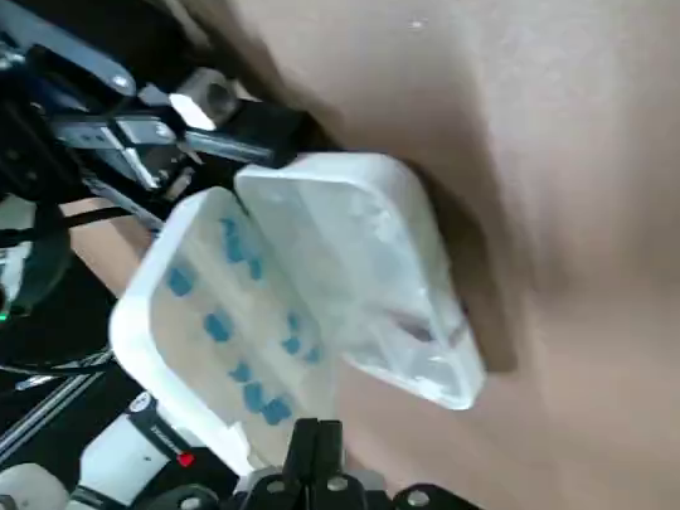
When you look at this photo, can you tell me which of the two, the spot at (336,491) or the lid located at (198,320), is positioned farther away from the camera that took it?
the lid located at (198,320)
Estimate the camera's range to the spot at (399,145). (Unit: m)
0.135 m
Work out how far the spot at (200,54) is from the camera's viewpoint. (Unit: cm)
17.6 cm
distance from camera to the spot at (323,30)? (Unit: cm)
12.6 cm
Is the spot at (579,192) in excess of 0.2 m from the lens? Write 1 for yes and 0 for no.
0
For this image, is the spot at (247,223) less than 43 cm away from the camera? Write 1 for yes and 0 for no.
1
